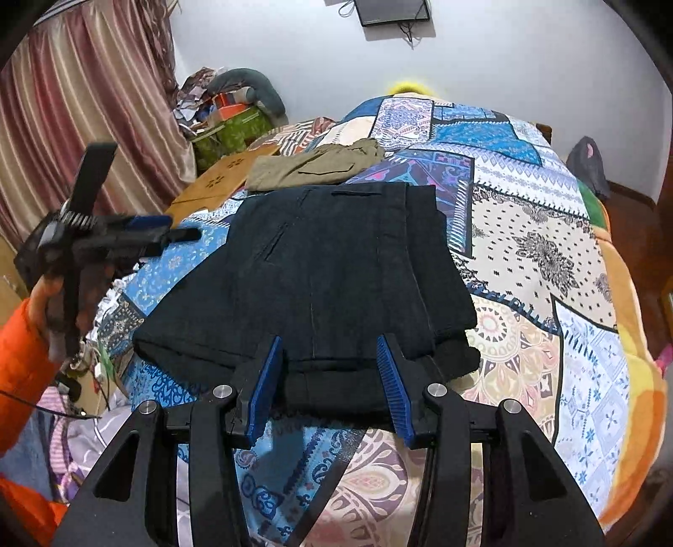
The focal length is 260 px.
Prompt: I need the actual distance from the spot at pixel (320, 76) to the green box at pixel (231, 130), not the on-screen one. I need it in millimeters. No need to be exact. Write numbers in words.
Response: six hundred seventy-nine millimetres

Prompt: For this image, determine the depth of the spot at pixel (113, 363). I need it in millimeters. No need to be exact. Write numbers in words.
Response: two hundred thirty-five millimetres

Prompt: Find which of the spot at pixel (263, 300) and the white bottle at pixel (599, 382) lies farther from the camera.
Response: not in the image

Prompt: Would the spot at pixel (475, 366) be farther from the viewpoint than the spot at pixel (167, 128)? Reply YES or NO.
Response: NO

